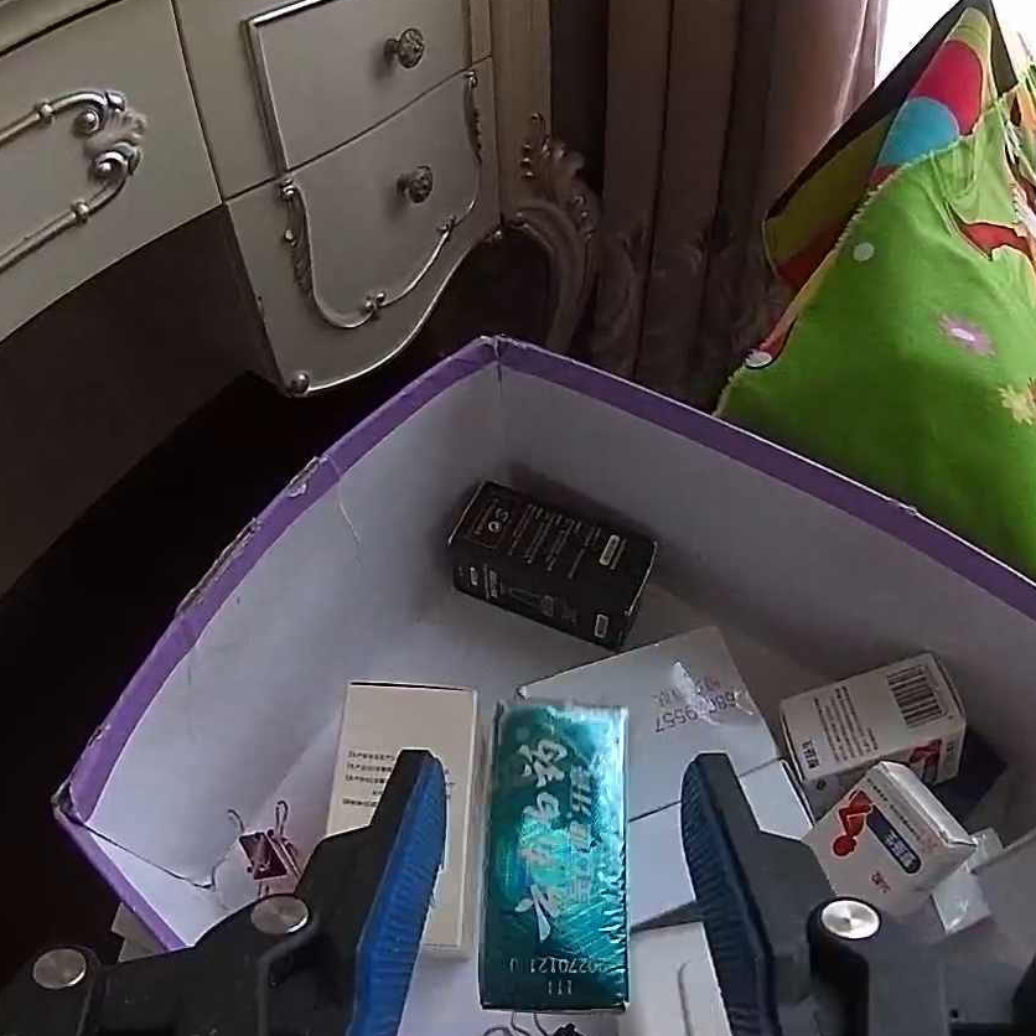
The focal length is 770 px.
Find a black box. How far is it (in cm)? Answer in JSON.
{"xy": [540, 560], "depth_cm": 32.3}
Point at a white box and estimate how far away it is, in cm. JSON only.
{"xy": [897, 711], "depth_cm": 27.0}
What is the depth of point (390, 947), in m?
0.081
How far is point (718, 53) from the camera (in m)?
0.541
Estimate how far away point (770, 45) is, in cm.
52.4
